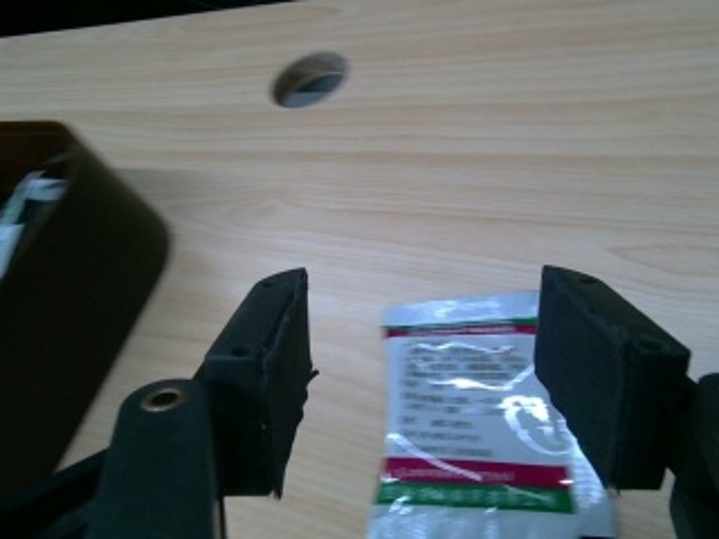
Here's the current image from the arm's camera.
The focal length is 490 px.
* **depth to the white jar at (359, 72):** not visible
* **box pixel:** (52, 315)
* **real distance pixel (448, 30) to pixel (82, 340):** 24.8 centimeters
